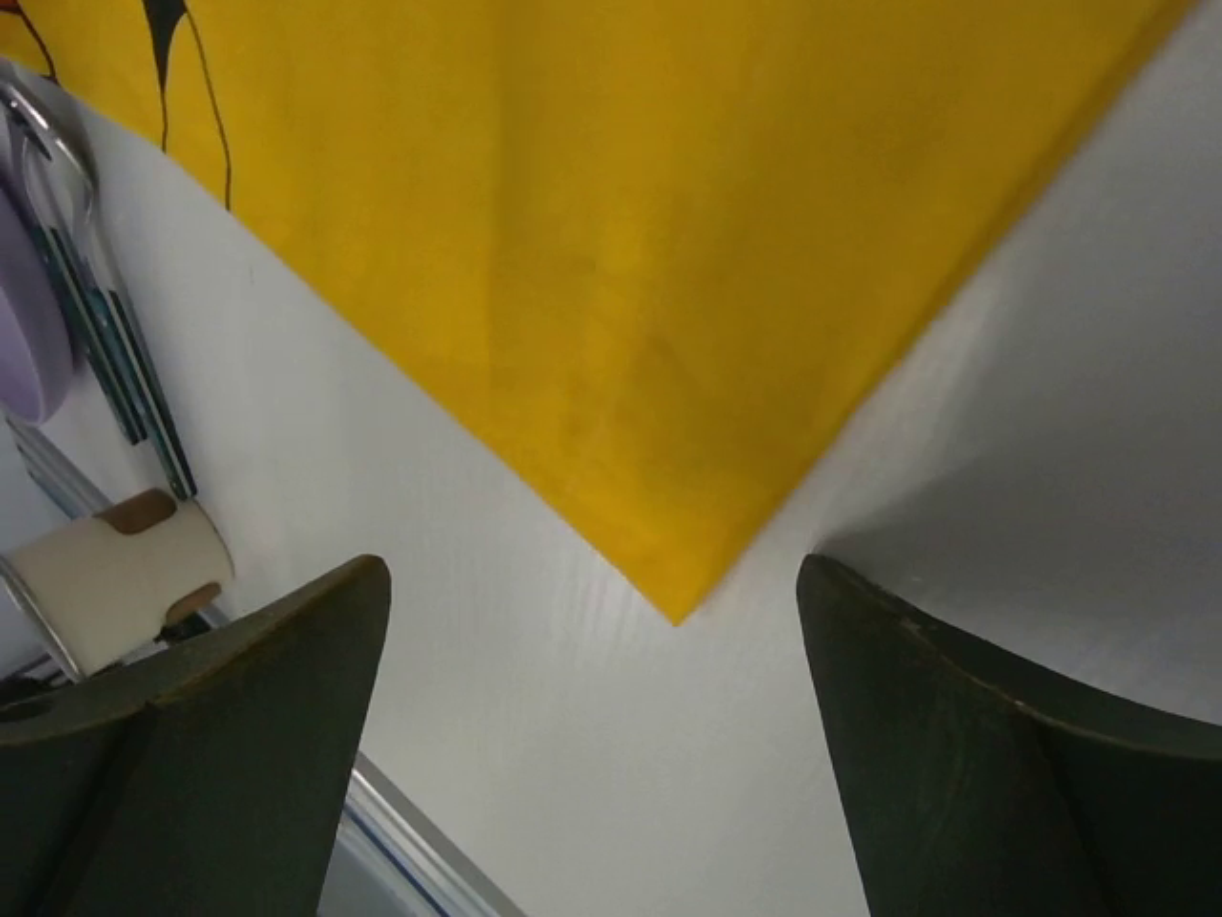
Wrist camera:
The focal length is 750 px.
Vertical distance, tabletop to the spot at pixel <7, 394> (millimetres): 26
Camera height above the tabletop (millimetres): 108
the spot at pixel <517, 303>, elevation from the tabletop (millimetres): 0
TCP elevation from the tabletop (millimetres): 23
